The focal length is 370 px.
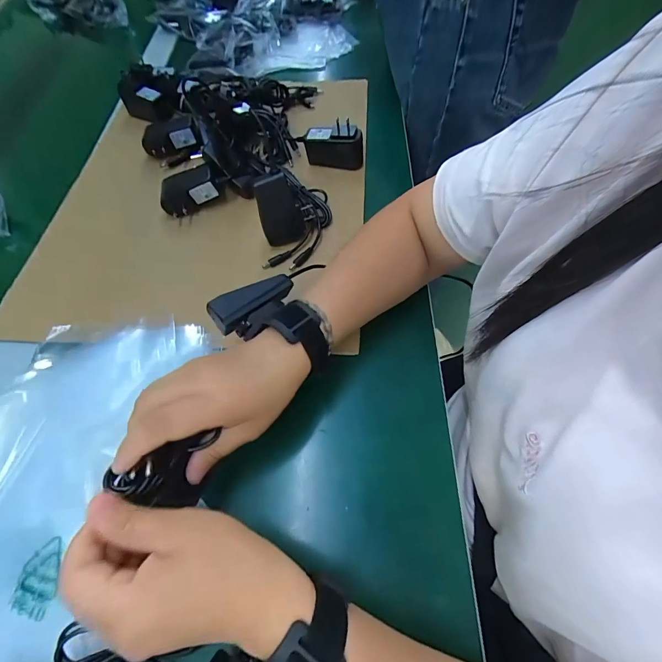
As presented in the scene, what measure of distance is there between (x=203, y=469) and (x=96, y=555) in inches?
2.82

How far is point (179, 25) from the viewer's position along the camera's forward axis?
2.218ft

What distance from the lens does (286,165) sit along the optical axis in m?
0.498

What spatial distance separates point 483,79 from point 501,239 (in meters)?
0.354

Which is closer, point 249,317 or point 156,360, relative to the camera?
point 249,317

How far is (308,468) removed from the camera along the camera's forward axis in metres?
0.369

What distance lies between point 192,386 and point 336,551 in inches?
8.76

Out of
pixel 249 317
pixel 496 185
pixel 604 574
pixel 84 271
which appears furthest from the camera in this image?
pixel 84 271

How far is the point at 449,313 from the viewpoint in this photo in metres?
0.544

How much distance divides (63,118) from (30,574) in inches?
58.36

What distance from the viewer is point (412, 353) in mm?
385

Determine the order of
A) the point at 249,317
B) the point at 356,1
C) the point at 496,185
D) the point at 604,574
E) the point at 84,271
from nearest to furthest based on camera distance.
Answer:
the point at 604,574
the point at 496,185
the point at 249,317
the point at 84,271
the point at 356,1

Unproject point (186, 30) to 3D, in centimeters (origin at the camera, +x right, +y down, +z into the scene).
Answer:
(-26.9, -56.0, 68.2)

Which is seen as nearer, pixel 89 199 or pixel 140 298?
pixel 89 199

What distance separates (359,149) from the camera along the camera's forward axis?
1.506 ft

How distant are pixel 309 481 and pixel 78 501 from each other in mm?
194

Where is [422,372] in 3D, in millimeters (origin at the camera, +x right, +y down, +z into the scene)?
(96, 43, 386)

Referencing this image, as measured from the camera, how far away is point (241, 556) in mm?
196

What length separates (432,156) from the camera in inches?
22.28

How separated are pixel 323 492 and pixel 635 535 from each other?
25.9 centimetres

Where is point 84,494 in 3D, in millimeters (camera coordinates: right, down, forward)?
(-199, 132, 295)

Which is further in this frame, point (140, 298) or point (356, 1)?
point (356, 1)

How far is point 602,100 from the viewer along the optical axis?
176 mm
